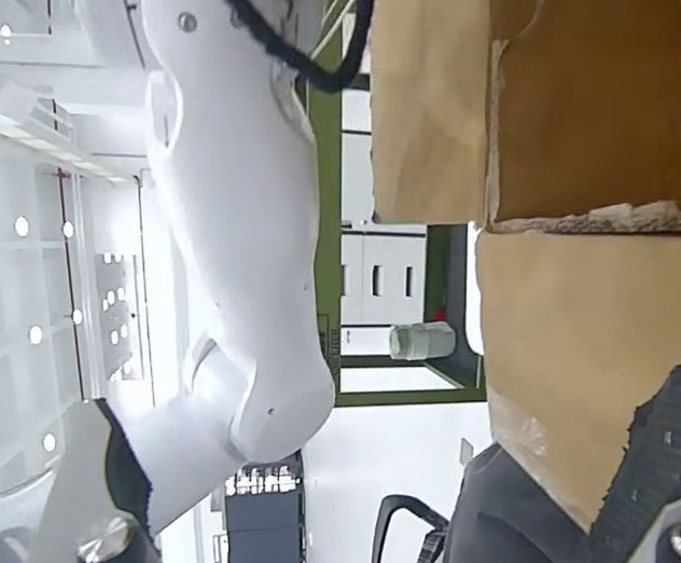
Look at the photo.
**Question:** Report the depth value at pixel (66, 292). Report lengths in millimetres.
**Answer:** 7338 millimetres

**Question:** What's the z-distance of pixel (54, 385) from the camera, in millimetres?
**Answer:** 6798 millimetres

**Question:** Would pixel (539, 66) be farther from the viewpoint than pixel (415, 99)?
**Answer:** no

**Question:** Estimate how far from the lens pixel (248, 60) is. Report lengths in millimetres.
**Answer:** 220 millimetres

